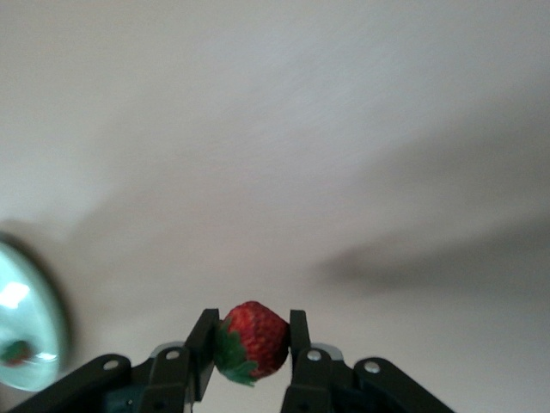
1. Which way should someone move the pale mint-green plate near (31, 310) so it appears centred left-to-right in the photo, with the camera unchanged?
right
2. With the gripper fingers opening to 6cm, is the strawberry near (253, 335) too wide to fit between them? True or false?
false
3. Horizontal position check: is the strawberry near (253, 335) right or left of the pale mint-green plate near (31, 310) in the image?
right
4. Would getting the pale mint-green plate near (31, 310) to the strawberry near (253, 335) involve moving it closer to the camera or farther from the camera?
closer
